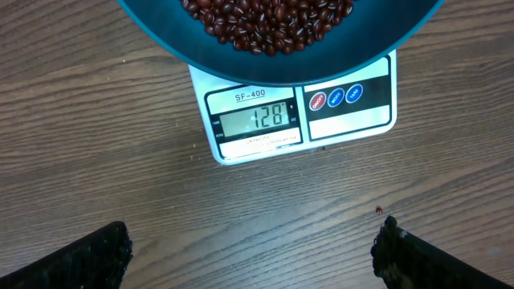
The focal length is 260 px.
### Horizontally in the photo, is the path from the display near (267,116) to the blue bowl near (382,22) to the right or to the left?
Right

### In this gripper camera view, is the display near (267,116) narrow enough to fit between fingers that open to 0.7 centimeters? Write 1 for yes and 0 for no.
0

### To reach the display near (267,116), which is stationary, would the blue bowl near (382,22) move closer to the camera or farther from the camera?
Farther

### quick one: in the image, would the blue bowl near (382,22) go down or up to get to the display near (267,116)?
Down

